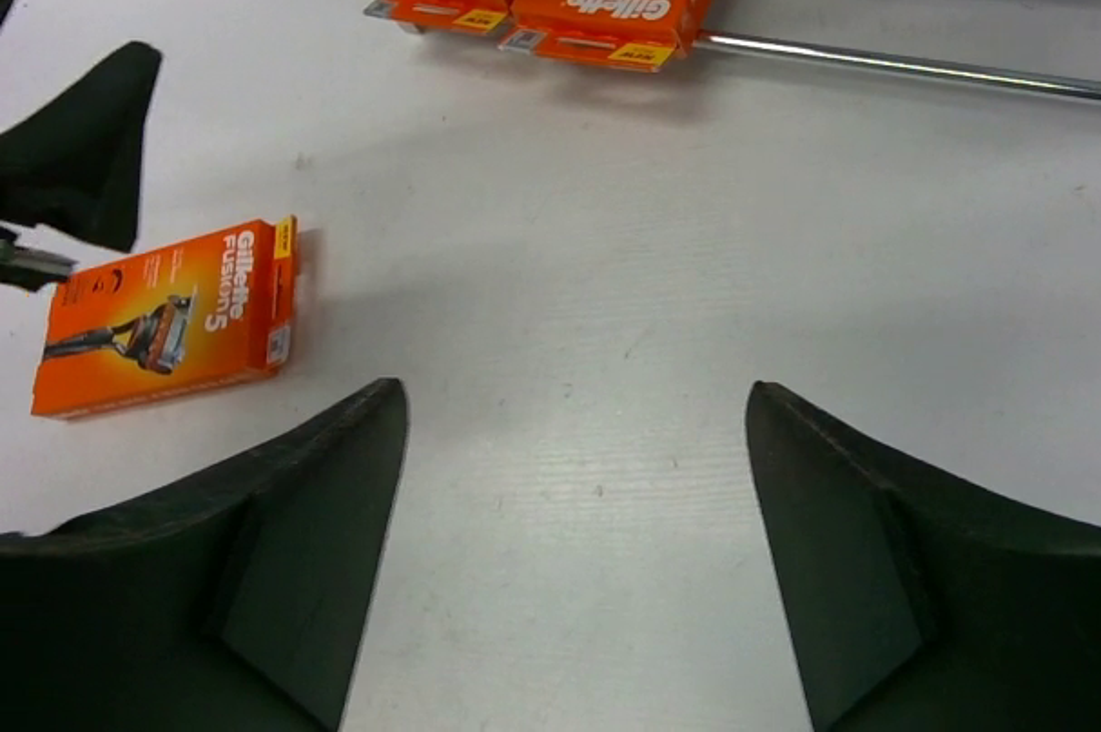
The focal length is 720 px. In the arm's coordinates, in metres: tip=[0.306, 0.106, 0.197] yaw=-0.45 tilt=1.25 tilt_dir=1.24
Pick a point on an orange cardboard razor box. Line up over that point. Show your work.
Orange cardboard razor box: pixel (187, 316)
Spot straight below the gripper: (723, 479)
Gap right in the image ≈ -0.314 m
Gap up in the image ≈ 0.106 m
Image right, in the arm's axes = (cos(yaw), sin(yaw)) = (cos(-0.45), sin(-0.45)) = (0.900, -0.435)
Image up, in the arm's axes = (-sin(yaw), cos(yaw)) = (0.435, 0.900)
Move = gap right * image right + gap up * image up = -0.314 * (0.900, -0.435) + 0.106 * (0.435, 0.900) = (-0.236, 0.232) m
Target = tip + move = (0.306, 0.106) + (-0.236, 0.232) = (0.070, 0.338) m
Distance to move = sqrt((-0.236)^2 + 0.232^2) = 0.331 m
Lined up before the move (within 0.02 m)? 0.331 >= 0.02, so no
